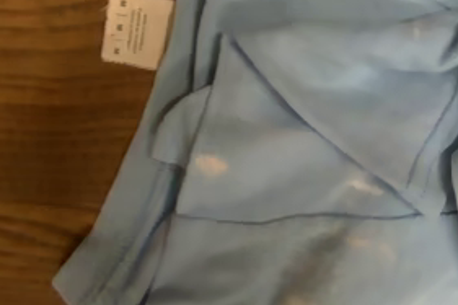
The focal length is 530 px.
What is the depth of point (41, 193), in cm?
21.5
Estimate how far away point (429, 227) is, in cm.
19.1
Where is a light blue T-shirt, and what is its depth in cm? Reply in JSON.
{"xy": [439, 190], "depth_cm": 18.7}
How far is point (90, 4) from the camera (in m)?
0.197
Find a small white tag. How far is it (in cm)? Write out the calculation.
Location: (137, 10)
Edges: (106, 23), (166, 35)
Apparent size = sqrt((166 - 106)^2 + (35 - 23)^2) = 61 px
Actual size: about 2.3 cm
Distance from the camera = focal length * actual size / apparent size = 530 * 2.3 / 61 = 20.0 cm
